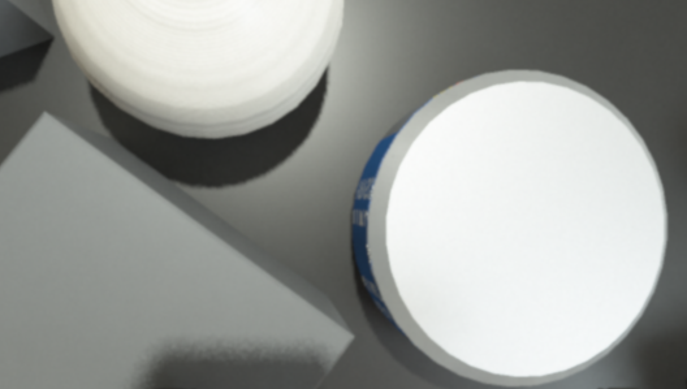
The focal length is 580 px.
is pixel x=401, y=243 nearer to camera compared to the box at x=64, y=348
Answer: No.
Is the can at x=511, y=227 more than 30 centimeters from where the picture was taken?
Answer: No.
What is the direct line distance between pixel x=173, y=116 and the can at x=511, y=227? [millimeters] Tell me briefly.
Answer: The distance of pixel x=173, y=116 from the can at x=511, y=227 is about 88 millimeters.
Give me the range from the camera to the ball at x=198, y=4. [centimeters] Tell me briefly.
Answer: From the viewpoint of this photo, the ball at x=198, y=4 is 11.1 centimeters away.
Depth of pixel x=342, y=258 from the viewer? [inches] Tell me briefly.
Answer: The z-distance from the camera to pixel x=342, y=258 is 7.1 inches.
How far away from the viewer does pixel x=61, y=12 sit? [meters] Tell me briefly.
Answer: From where the picture was taken, pixel x=61, y=12 is about 0.122 meters away.
